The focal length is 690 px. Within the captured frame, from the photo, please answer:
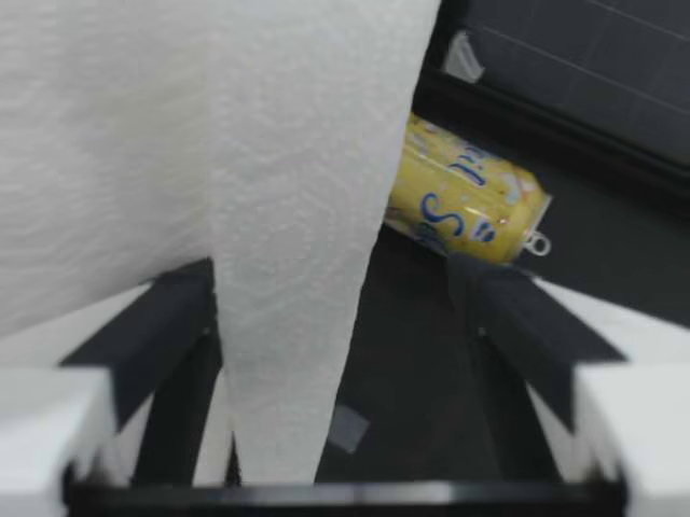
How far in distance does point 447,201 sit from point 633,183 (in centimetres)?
21.7

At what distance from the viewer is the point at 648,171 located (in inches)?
21.51

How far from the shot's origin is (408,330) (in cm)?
39.1

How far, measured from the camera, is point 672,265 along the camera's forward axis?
0.473 m

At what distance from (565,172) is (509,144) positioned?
48 mm

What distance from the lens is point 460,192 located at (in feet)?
1.292

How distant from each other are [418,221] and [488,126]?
18.2 centimetres

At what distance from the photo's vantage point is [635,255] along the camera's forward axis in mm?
473

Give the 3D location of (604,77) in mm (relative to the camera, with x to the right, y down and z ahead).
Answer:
(219, -161, 573)

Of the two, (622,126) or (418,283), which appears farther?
(622,126)

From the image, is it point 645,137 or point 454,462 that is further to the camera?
point 645,137

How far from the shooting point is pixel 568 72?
580 mm

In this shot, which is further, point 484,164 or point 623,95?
point 623,95

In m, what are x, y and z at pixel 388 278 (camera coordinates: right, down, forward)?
(0.028, 0.006, 0.417)

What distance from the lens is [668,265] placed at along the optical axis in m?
0.472

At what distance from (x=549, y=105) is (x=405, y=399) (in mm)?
341

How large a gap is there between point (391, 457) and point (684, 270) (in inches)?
10.57

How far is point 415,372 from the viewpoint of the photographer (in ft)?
1.219

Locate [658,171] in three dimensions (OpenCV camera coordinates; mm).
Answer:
(253, -77, 548)

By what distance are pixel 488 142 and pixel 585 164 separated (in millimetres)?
78

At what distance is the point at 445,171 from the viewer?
0.397 meters
